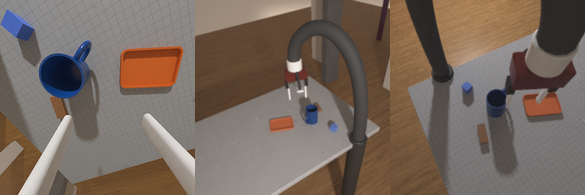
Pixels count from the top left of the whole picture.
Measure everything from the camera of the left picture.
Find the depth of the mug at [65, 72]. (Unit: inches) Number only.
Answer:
8.8
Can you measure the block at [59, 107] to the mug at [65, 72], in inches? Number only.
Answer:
3.7
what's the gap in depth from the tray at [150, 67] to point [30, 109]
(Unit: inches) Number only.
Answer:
2.1
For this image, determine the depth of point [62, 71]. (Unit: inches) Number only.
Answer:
8.7
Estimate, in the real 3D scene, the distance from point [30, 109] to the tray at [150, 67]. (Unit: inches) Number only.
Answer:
13.7
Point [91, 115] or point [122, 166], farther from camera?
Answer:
point [122, 166]
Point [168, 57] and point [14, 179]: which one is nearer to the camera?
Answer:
point [168, 57]
